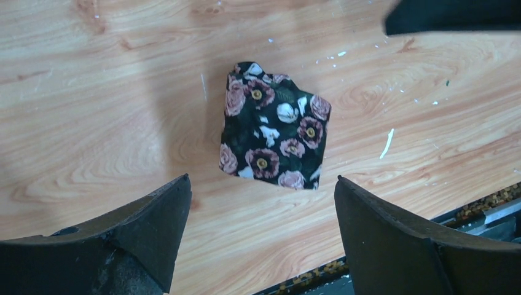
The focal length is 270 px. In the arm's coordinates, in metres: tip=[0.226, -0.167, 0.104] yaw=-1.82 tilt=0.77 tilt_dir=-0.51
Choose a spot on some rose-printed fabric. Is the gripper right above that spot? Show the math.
Rose-printed fabric: pixel (274, 135)
Spot straight below the gripper: (249, 166)
Gap right in the picture ≈ 0.016 m
Gap up in the picture ≈ 0.022 m
Picture right, in the arm's axes = (cos(yaw), sin(yaw)) = (cos(-1.82), sin(-1.82)) = (-0.247, -0.969)
Picture up, in the arm's axes = (-sin(yaw), cos(yaw)) = (0.969, -0.247)
Move = gap right × picture right + gap up × picture up = 0.016 × (-0.247, -0.969) + 0.022 × (0.969, -0.247) = (0.017, -0.021) m
New position = tip + move = (0.226, -0.167) + (0.017, -0.021) = (0.243, -0.188) m
Distance to move = √(0.017² + (-0.021)²) = 0.027 m
Lined up (within 0.02 m)? 0.027 ≥ 0.02, so no
